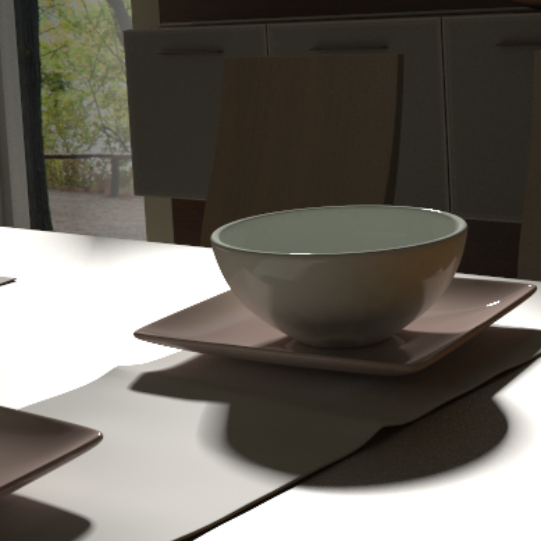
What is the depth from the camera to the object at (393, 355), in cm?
113.1
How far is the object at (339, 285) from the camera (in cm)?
112.7
